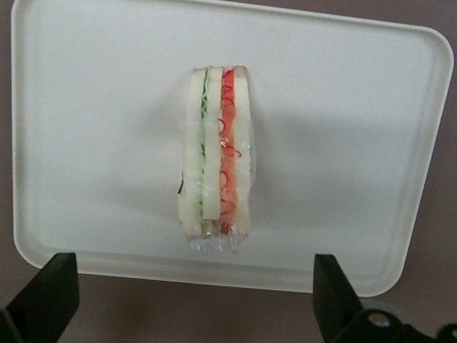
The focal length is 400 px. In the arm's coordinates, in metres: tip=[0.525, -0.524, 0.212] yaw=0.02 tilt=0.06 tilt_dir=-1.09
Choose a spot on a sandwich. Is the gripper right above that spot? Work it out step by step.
Sandwich: at (218, 157)
Where the gripper would land: (206, 160)
Error right in the picture ~ 0.009 m
Error up in the picture ~ 0.001 m
Picture right, in the arm's axes = (cos(yaw), sin(yaw)) = (cos(0.02), sin(0.02)) = (1.000, 0.020)
Picture up, in the arm's axes = (-sin(yaw), cos(yaw)) = (-0.020, 1.000)
Move = error right * picture right + error up * picture up = 0.009 * (1.000, 0.020) + 0.001 * (-0.020, 1.000) = (0.009, 0.001) m
New position = tip + move = (0.525, -0.524) + (0.009, 0.001) = (0.534, -0.523) m
Distance to move = sqrt(0.009**2 + 0.001**2) = 0.009 m
Lined up (within 0.02 m)? 0.009 < 0.02, so yes
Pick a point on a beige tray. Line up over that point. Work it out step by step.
Beige tray: at (91, 84)
Where the gripper would land: (206, 160)
Error right in the picture ~ -0.101 m
Error up in the picture ~ 0.051 m
Picture right, in the arm's axes = (cos(yaw), sin(yaw)) = (cos(0.02), sin(0.02)) = (1.000, 0.020)
Picture up, in the arm's axes = (-sin(yaw), cos(yaw)) = (-0.020, 1.000)
Move = error right * picture right + error up * picture up = -0.101 * (1.000, 0.020) + 0.051 * (-0.020, 1.000) = (-0.102, 0.049) m
New position = tip + move = (0.525, -0.524) + (-0.102, 0.049) = (0.423, -0.475) m
Distance to move = sqrt((-0.102)**2 + 0.049**2) = 0.113 m
Already lined up (within 0.02 m)? 0.113 >= 0.02, so no
